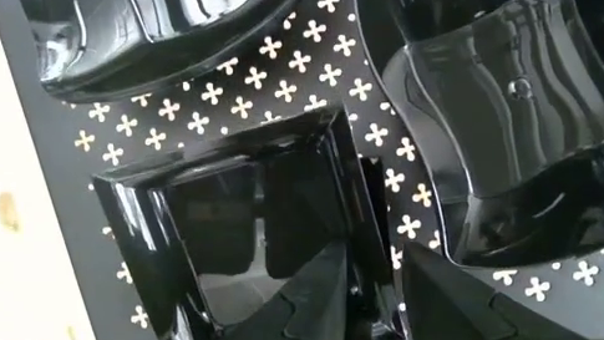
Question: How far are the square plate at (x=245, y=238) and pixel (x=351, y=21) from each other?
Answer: 7.8 cm

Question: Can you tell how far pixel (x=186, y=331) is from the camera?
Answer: 12.3 cm

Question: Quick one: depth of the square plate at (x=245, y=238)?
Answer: 12.5 cm

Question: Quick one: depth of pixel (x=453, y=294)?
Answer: 6.9 cm

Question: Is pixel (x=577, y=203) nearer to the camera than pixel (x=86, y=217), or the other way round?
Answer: Pixel (x=577, y=203)

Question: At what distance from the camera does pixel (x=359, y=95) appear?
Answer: 13.3 cm

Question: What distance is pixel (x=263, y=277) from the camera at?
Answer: 12.4 cm

